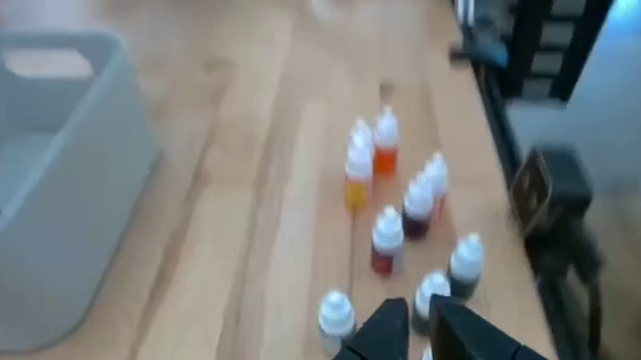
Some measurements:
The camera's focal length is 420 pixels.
Q: How far ahead of the fingertips is the bottle seen at (388, 231), measured along the gripper's pointing direction, in meters? Leave out the unit.
A: 0.122
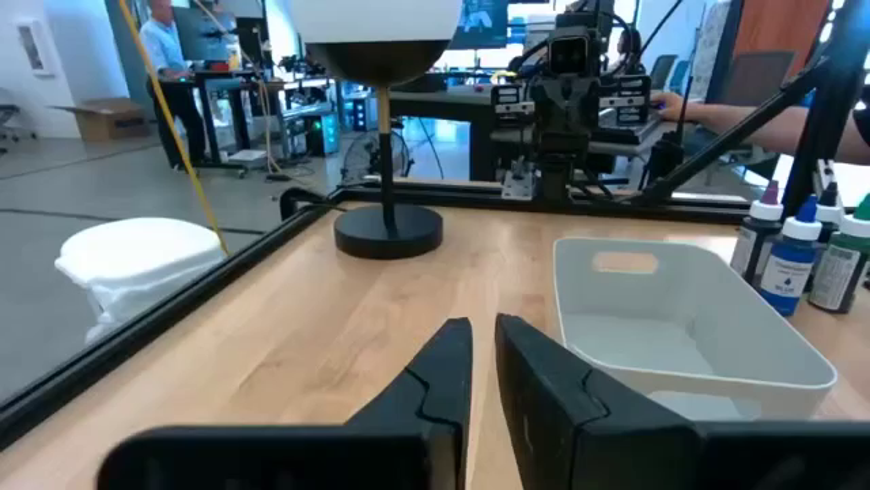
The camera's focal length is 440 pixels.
Q: How far ahead of the fingertips is the bottle seen at (793, 252), measured along the gripper's pointing direction, in meters? Leave out the unit.
A: 0.287
